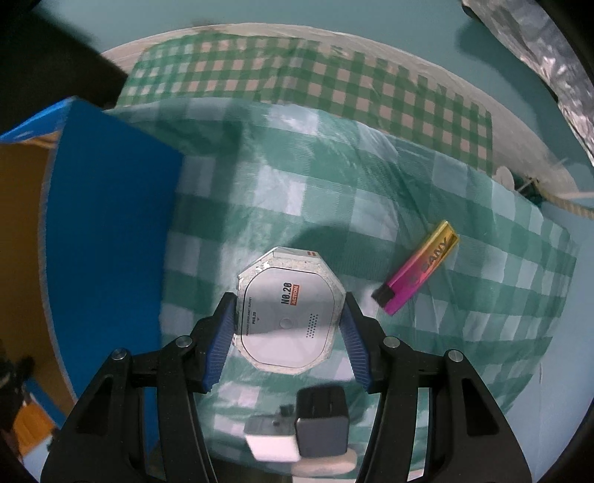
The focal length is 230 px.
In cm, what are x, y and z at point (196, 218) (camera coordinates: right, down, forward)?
(-6.6, -1.6, 15.8)

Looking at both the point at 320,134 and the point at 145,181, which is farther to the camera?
the point at 320,134

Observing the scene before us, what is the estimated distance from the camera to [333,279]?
10.1 centimetres

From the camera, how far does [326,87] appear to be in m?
0.441

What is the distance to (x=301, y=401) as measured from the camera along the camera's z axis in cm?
14.9

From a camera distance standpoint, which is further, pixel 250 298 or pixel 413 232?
pixel 413 232

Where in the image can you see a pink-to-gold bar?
[421,273]

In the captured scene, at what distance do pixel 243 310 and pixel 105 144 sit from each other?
0.105m

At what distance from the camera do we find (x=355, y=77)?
1.419ft

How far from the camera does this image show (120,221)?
0.102 meters

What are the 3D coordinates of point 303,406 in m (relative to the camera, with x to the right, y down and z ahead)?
(0.012, 0.126, 0.141)

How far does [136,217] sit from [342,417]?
191 millimetres

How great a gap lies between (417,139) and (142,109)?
21.72 inches

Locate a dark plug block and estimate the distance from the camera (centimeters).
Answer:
(322, 427), 12.6 centimeters

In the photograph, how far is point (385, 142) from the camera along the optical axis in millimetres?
142

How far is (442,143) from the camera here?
441 millimetres

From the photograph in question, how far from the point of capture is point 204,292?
162mm

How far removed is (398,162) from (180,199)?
0.530 ft

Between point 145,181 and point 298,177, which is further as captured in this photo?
point 298,177

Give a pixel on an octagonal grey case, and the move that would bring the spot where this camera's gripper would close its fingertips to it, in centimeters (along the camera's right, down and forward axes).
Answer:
[289,312], offset (0.0, -0.4, -2.7)
